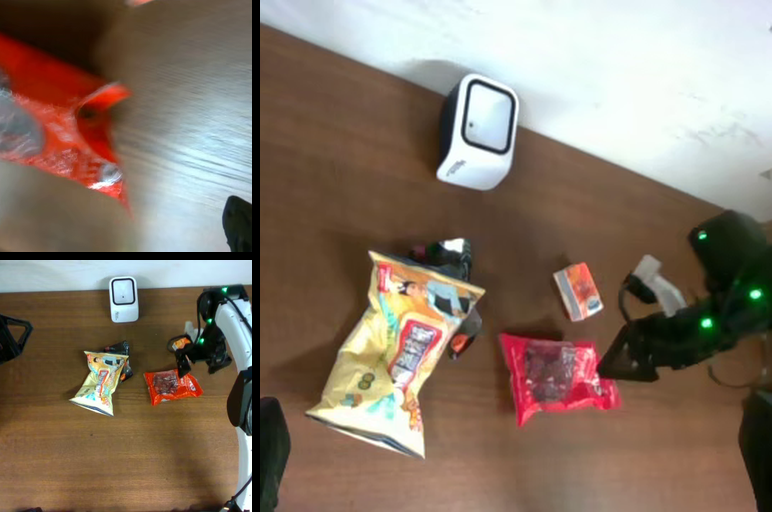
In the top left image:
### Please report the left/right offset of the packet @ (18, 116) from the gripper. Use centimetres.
left 4.8

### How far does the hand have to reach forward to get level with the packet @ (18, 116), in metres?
0.041

